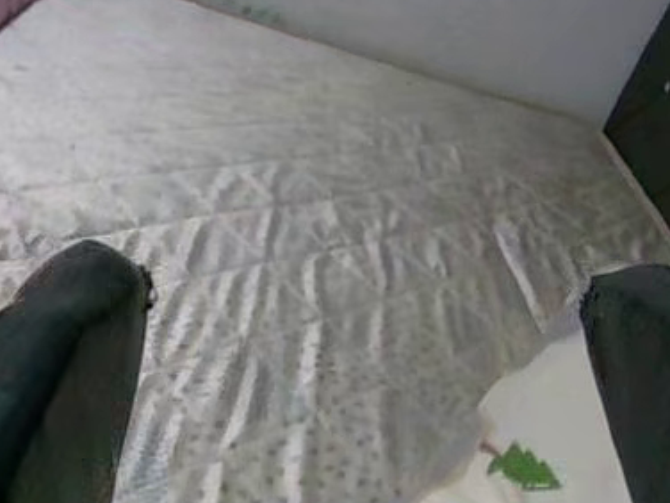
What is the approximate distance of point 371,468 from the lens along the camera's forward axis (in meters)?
0.602

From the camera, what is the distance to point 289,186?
941mm

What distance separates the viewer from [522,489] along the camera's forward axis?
451 mm

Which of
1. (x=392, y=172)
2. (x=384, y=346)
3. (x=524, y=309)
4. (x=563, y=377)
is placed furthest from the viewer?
(x=392, y=172)

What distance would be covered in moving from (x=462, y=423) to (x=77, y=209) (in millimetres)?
448

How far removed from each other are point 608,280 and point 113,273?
2.62 inches

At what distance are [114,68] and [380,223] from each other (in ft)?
1.542

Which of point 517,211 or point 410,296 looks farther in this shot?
point 517,211

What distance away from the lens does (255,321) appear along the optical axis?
2.311 feet

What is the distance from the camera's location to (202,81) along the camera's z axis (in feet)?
3.691

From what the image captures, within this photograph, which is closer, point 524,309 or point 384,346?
point 384,346

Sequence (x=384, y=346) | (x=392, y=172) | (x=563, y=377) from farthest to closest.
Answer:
(x=392, y=172) → (x=384, y=346) → (x=563, y=377)

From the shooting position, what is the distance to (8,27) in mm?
1071

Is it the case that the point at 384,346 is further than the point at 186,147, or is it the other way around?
the point at 186,147

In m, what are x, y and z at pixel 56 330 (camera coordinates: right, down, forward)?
(-0.028, 0.008, 0.072)

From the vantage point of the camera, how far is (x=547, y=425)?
19.83 inches

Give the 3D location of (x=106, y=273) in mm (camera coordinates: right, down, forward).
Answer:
(-27, 3, 85)

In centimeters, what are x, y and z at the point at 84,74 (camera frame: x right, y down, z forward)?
(-35.6, -25.1, 102.1)

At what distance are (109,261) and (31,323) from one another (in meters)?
0.018

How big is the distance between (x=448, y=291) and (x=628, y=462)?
2.511 feet

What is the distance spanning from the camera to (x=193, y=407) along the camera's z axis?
593 millimetres

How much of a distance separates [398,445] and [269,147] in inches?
20.20

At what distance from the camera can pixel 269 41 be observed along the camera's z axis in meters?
1.358
